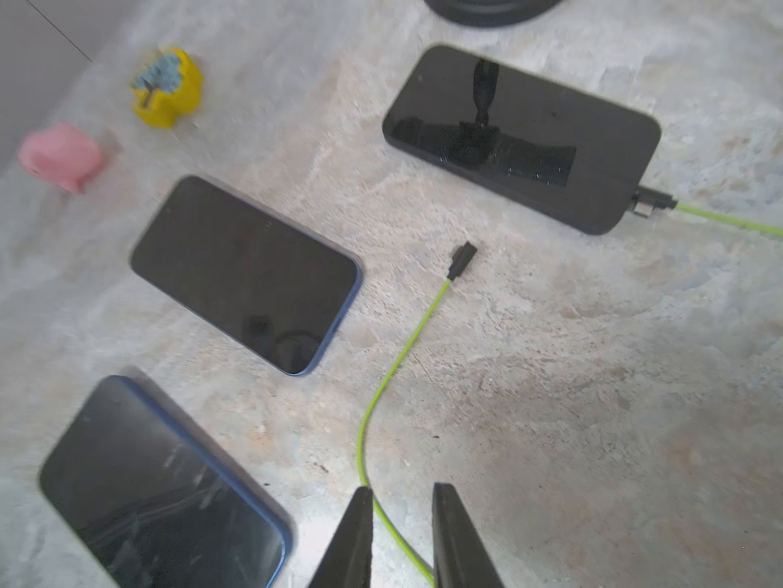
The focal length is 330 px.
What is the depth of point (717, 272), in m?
0.163
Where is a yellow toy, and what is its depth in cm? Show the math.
Position in the image: (167, 84)
Edges: (135, 111), (195, 66)
Apparent span = √((195 - 135)² + (111 - 66)²) = 75 px
True span ≈ 5.5 cm
Depth = focal length · true span / apparent span = 330 · 5.5 / 75 = 24.2 cm
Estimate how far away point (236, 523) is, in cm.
16.9
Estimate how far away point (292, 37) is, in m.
0.257
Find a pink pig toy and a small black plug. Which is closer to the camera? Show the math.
Pink pig toy: at (59, 154), depth ≈ 23.3 cm
Small black plug: at (464, 254), depth ≈ 18.0 cm
Comparison: 18.0 < 23.3
Closer: small black plug
